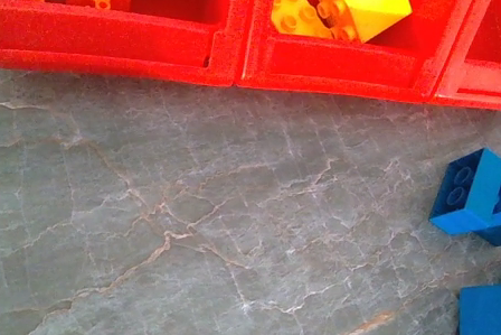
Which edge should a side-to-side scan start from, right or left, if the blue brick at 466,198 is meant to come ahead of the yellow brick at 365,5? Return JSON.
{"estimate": "right"}
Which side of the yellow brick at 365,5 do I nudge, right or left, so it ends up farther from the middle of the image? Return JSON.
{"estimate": "left"}
